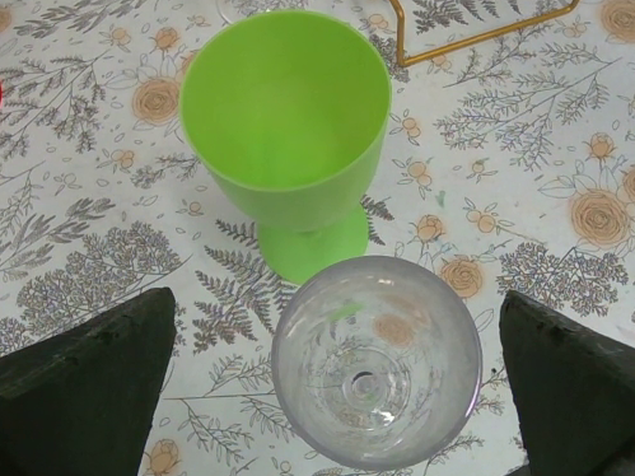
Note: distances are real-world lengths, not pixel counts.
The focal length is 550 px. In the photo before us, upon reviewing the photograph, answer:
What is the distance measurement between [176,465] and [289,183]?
180 mm

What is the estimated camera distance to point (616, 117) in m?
0.386

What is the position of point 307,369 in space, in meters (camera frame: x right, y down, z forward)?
(-0.002, 0.033, 0.138)

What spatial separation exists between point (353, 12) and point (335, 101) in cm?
20.0

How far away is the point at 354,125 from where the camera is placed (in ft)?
0.855

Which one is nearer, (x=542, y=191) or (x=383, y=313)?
(x=383, y=313)

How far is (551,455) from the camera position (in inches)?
4.31

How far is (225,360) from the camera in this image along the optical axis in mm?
347

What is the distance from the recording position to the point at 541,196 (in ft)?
1.213

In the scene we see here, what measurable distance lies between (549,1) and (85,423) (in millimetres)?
450

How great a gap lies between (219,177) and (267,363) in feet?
0.554

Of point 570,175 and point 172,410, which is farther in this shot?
point 570,175

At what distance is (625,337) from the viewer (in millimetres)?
336

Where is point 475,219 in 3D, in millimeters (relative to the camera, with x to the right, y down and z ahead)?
(107, -13, 367)

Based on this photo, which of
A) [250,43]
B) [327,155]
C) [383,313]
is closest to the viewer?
[383,313]

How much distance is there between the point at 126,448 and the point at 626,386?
0.321ft

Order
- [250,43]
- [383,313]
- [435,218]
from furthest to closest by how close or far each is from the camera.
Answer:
1. [435,218]
2. [250,43]
3. [383,313]

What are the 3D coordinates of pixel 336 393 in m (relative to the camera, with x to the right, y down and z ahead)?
(0.005, 0.039, 0.136)

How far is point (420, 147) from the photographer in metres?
0.387

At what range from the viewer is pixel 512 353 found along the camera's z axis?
5.34 inches

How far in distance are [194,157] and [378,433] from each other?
300 millimetres

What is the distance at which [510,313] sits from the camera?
0.450 ft

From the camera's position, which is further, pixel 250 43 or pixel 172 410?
pixel 172 410
